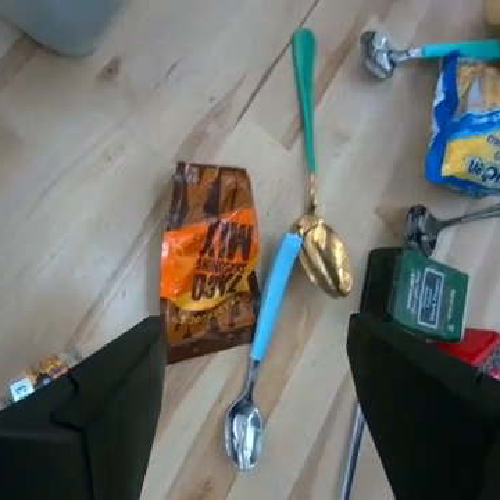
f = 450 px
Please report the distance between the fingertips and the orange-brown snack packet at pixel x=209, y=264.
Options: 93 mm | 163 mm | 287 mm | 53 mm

163 mm

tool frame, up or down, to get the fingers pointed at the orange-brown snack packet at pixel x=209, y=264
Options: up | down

down

